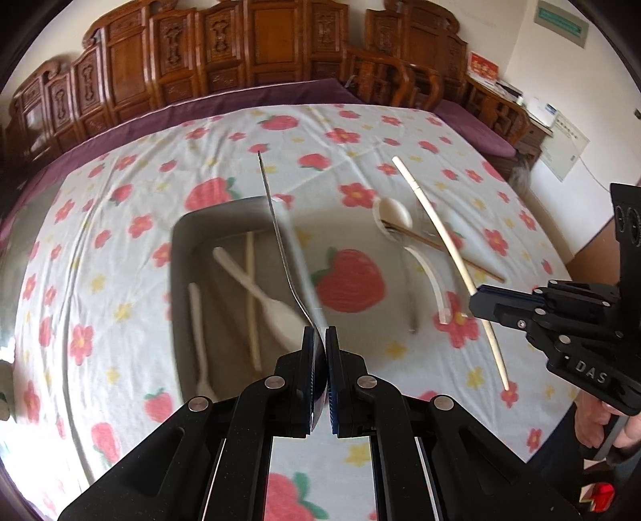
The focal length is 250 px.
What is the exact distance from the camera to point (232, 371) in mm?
204

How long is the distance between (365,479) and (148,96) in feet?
4.600

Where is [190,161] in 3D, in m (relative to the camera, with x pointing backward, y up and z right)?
(-0.357, 0.195, -0.227)

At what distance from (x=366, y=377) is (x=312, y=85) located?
115.5 cm

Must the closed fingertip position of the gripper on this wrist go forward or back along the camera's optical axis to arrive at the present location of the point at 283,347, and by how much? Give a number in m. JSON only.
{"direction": "forward", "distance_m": 0.090}

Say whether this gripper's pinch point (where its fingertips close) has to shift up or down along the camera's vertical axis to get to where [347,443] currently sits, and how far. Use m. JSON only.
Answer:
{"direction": "down", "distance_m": 0.117}

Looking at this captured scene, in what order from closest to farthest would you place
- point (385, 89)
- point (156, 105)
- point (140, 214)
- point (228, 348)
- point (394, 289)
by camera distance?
point (228, 348)
point (394, 289)
point (140, 214)
point (385, 89)
point (156, 105)

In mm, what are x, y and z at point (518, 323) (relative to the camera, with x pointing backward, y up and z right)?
(-108, -30, 117)

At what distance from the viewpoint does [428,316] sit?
0.823ft

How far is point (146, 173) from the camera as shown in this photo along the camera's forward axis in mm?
338

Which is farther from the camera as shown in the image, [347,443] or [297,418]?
[347,443]

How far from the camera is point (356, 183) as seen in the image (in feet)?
1.149

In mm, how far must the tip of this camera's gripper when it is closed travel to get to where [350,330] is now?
113

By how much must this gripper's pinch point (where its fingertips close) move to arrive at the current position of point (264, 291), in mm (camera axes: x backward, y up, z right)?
(-117, 16, -57)

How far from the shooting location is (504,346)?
23.7 centimetres

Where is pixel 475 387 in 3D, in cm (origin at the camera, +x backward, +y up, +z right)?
(-21.1, -12.7, 17.2)

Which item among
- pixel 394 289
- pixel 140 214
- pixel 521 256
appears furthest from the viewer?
pixel 521 256

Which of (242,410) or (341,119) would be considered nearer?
(242,410)

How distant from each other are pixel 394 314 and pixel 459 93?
159.7 cm

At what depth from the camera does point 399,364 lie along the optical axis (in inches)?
8.75

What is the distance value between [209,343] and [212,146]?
35.6 cm

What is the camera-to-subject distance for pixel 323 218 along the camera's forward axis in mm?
307

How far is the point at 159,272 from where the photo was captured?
248 mm

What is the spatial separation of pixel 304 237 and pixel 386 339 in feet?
0.485

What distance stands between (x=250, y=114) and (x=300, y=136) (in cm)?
16.2

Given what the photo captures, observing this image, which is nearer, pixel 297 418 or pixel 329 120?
pixel 297 418

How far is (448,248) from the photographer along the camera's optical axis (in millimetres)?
144
